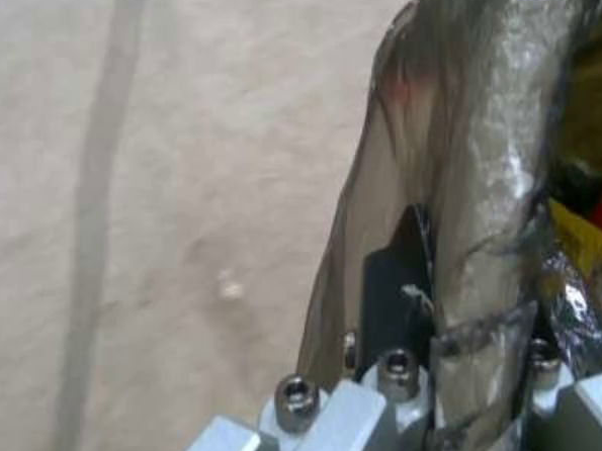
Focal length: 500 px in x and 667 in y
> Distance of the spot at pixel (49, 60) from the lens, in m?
I'd say 0.698 m.
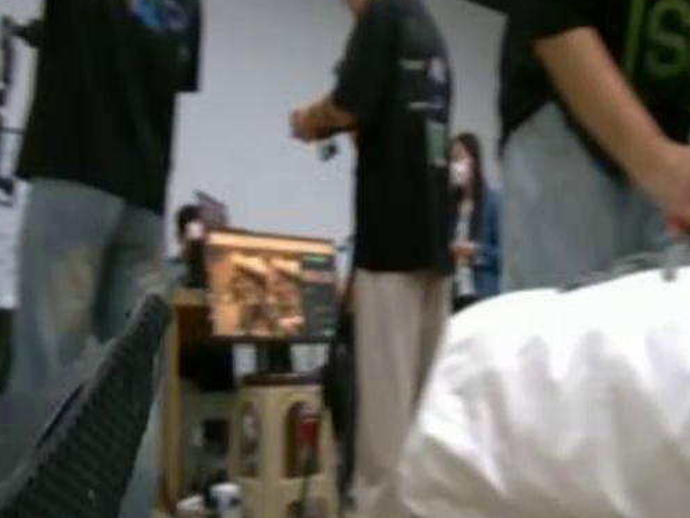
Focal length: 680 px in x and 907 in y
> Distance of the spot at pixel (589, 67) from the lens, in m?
I'd say 0.918 m.
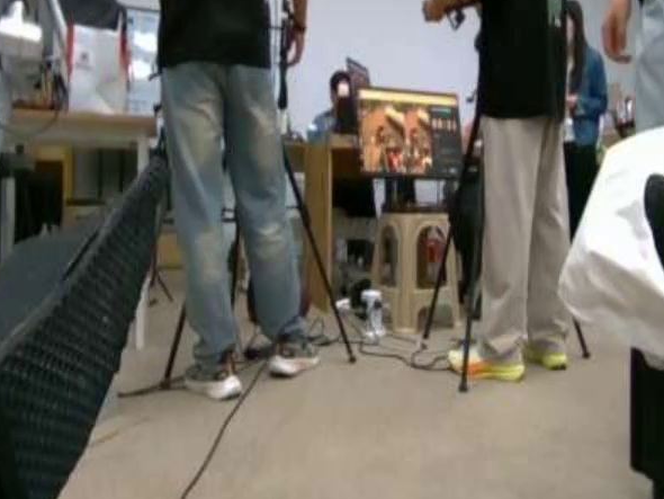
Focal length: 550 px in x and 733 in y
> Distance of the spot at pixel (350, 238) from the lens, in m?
I'd say 2.957 m.
